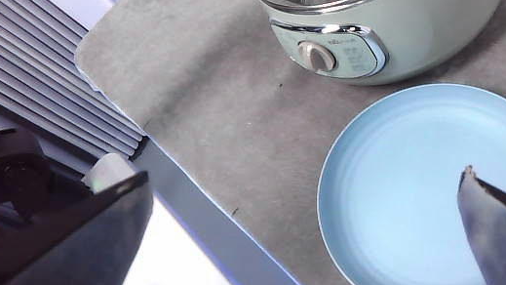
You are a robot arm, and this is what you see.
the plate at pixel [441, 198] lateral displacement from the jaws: right by 11 centimetres
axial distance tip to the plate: 20 centimetres
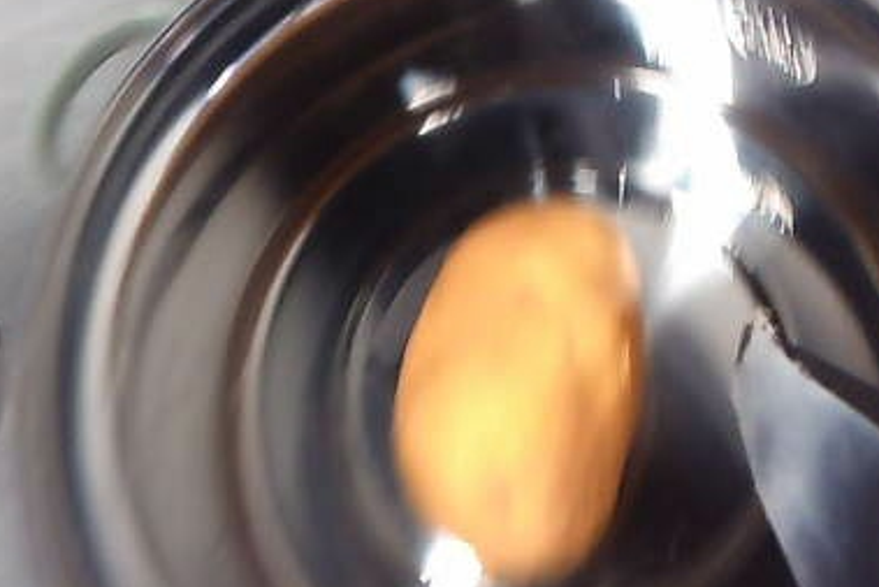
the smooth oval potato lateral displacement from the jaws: right by 3 centimetres
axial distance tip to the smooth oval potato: 10 centimetres
